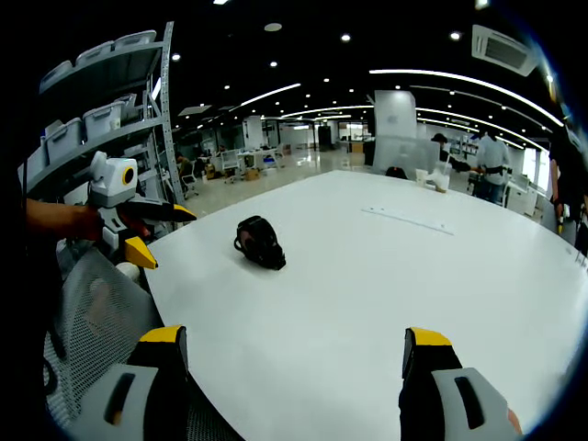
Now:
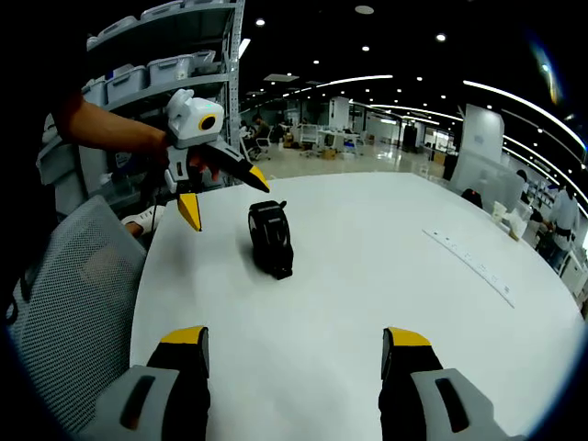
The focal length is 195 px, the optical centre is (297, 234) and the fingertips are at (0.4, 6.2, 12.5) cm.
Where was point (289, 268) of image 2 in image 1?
[283, 259]
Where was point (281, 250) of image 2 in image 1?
[273, 248]
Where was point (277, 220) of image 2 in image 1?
[266, 226]
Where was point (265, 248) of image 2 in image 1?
[264, 250]
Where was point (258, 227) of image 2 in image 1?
[253, 236]
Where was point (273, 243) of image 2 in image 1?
[268, 244]
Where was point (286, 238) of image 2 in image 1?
[274, 239]
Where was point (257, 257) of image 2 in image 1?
[254, 261]
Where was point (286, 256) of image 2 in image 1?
[278, 252]
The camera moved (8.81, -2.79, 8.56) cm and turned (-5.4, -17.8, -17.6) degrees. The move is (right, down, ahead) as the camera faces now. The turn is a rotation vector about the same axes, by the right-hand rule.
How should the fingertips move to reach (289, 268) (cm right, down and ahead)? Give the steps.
Match in image 1: (283, 259)
Lens distortion: small
Corrected for the turn = (283, 259) rotated by (5.4, 17.8, 17.6) degrees = (339, 245)
Disparity in x = 339 - 289 = 50 px
Pixels from centre = 339 - 297 = 42 px
Depth = (focal length * move right - pixels from centre * move ahead) / disparity = (195 * 8.81 - 42 * 8.56) / 50 = (1717.95 - 359.52) / 50 = 1358.43 / 50 = 27.2 cm
Right of the camera = (x - centre x) * depth / focal length = (289 - 297) * 27.2 / 195 = -1.1 cm
Down from the camera = (y - centre y) * depth / focal length = (268 - 234) * 27.2 / 195 = 4.7 cm
Offset = (right, down, depth) - fingertips = (-1.1, 4.7, 27.2) - (0.4, 6.2, 12.5) = (-1.5, -1.5, 14.7) cm
Would closing now pinch that exact spot? no
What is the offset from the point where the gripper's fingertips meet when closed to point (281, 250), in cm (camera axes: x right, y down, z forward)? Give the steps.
Match in image 1: (273, 248)
Lens distortion: small
Corrected for the turn = (273, 248) rotated by (5.4, 17.8, 17.6) degrees = (333, 231)
Disparity in x = 333 - 281 = 52 px
Pixels from centre = 333 - 297 = 36 px
Depth = (focal length * move right - pixels from centre * move ahead) / disparity = (195 * 8.81 - 36 * 8.56) / 52 = (1717.95 - 308.16) / 52 = 1409.79 / 52 = 27.1 cm
Right of the camera = (x - centre x) * depth / focal length = (281 - 297) * 27.1 / 195 = -2.2 cm
Down from the camera = (y - centre y) * depth / focal length = (250 - 234) * 27.1 / 195 = 2.2 cm
Offset = (right, down, depth) - fingertips = (-2.2, 2.2, 27.1) - (0.4, 6.2, 12.5) = (-2.6, -4.0, 14.6) cm
Would closing now pinch that exact spot? no
